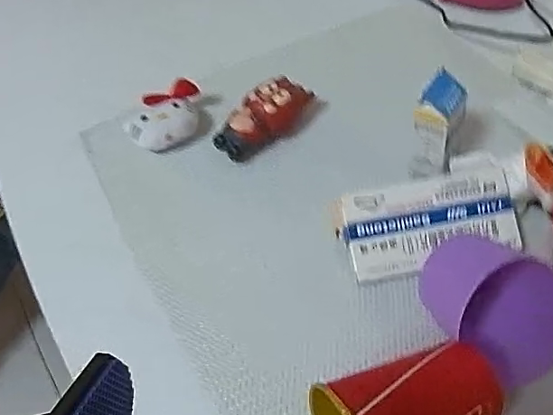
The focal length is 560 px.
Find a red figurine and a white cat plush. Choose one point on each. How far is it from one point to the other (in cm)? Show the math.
Red figurine: at (267, 115), depth ≈ 39.9 cm
White cat plush: at (166, 123), depth ≈ 39.8 cm
Gap in the image plane ≈ 7.7 cm
Depth gap = 39.9 − 39.8 = 0.1 cm
Distance = √(gap in the image plane² + depth gap²) = √(7.7² + 0.1²) = 7.7 cm
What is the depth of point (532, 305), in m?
0.276
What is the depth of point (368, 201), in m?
0.342
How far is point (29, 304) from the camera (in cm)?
110.4
